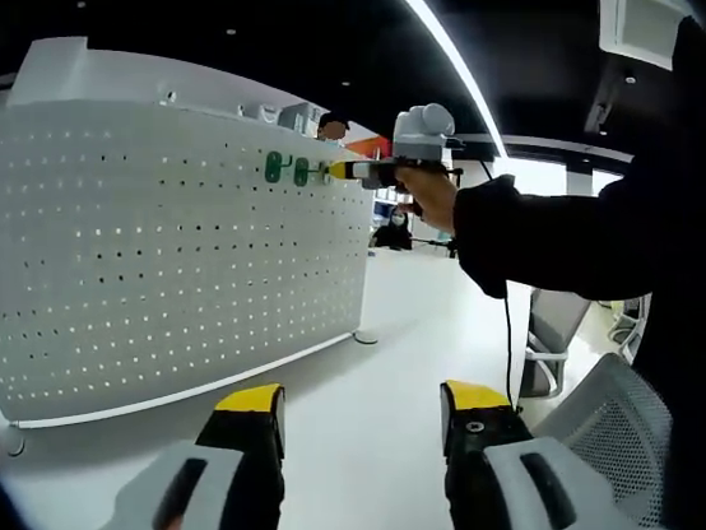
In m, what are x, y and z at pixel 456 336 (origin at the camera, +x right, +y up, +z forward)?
(0.245, -0.172, 0.593)

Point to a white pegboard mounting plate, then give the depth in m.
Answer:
(166,250), 0.255 m

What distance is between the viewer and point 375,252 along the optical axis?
1.862 m

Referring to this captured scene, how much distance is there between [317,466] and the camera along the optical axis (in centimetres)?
22.9

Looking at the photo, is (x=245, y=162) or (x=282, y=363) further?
(x=282, y=363)

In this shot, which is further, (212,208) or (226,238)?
(226,238)

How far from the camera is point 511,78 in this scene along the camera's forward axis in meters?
2.313

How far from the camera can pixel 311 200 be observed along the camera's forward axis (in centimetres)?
41.6

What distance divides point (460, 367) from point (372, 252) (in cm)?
141.4

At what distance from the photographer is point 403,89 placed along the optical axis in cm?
319.6

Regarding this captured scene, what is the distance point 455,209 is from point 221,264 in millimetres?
295

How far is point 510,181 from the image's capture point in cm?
28.0

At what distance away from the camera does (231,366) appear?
35.2 centimetres

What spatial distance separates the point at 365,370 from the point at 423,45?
308.9cm

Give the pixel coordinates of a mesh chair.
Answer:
(612, 422)

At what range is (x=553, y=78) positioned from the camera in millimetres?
1930

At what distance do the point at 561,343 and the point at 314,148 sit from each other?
1.156 m

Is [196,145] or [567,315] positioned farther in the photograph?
[567,315]

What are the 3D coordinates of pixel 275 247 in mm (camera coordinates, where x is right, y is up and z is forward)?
(-112, 25, 381)
